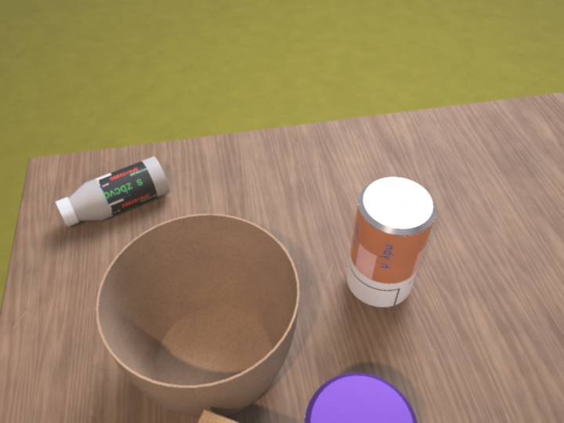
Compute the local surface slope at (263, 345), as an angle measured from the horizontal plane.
0°
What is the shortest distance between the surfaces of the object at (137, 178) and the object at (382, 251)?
22 centimetres
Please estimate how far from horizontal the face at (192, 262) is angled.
80°
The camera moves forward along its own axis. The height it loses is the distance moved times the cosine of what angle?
41°
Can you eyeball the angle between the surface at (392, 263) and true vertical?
0°
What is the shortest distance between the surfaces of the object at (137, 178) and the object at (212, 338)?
14 centimetres
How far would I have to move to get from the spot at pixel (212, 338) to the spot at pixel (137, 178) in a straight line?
20 centimetres
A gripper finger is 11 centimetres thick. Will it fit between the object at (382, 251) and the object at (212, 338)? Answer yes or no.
no
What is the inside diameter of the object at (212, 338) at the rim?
15 centimetres
